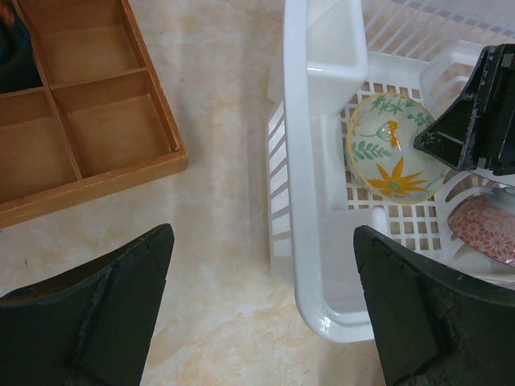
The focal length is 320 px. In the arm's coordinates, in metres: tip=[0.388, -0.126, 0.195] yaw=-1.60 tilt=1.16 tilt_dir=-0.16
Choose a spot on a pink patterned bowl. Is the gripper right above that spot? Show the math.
Pink patterned bowl: pixel (481, 221)
Where the gripper would land: (216, 258)
Gap right in the image ≈ 0.267 m
Gap up in the image ≈ 0.038 m
Image right, in the arm's axes = (cos(yaw), sin(yaw)) = (cos(-1.60), sin(-1.60)) = (-0.029, -1.000)
Image up, in the arm's axes = (-sin(yaw), cos(yaw)) = (1.000, -0.029)
Move = gap right × image right + gap up × image up = 0.267 × (-0.029, -1.000) + 0.038 × (1.000, -0.029) = (0.030, -0.268) m
Goal = tip + move = (0.388, -0.126) + (0.030, -0.268) = (0.418, -0.394) m
Length of the move = √(0.030² + (-0.268)²) = 0.270 m
Lined up (within 0.02 m)? 0.270 ≥ 0.02, so no
